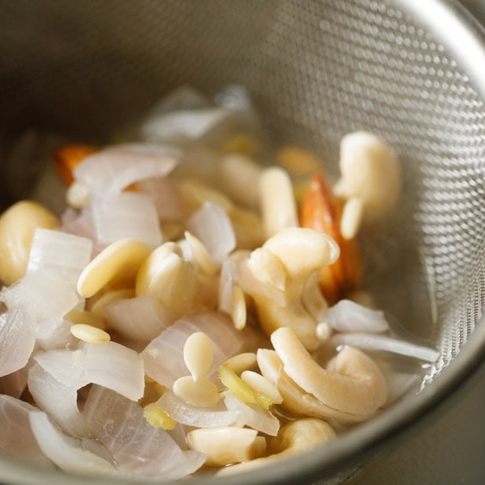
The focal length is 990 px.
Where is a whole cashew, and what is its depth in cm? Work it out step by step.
Position in the image: (295, 282)
Opposite edges: (289, 327), (299, 228)
Apparent span = √((299 - 289)² + (327 - 228)²) = 100 px
Real span ≈ 1.9 cm
Depth = focal length × real span / apparent span = 990 × 1.9 / 100 = 18.8 cm
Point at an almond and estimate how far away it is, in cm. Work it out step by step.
Position in the image: (329, 224)
Opposite edges: (315, 176), (346, 292)
Apparent span = √((346 - 315)² + (292 - 176)²) = 120 px
Real span ≈ 2.5 cm
Depth = focal length × real span / apparent span = 990 × 2.5 / 120 = 20.6 cm
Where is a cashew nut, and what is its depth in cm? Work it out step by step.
Position in the image: (290, 443)
Opposite edges: (217, 474), (328, 425)
Apparent span = √((328 - 217)² + (474 - 425)²) = 121 px
Real span ≈ 2.2 cm
Depth = focal length × real span / apparent span = 990 × 2.2 / 121 = 18.0 cm
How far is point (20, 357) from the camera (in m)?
0.183
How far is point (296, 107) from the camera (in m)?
0.248
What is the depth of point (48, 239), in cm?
19.3
